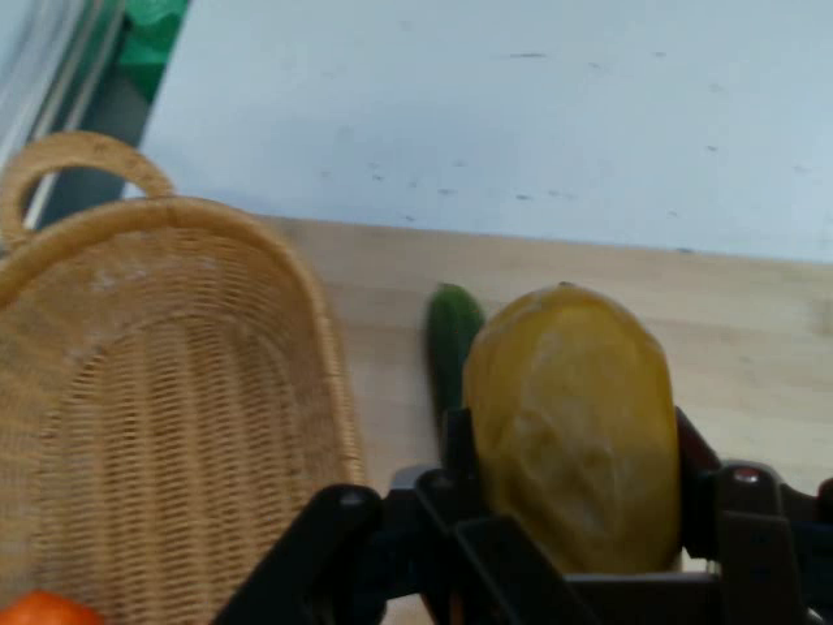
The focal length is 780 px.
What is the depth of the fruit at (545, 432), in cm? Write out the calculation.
Actual size ≈ 3.9 cm
Opposite edges: (474, 439), (675, 422)
Size in the image = √((675 - 474)² + (439 - 422)²) = 202 px
Depth = focal length × actual size / size in the image = 780 × 3.9 / 202 = 15.1 cm
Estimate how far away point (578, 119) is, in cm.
53.1
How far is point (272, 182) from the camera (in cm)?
56.1
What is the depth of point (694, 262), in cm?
46.9
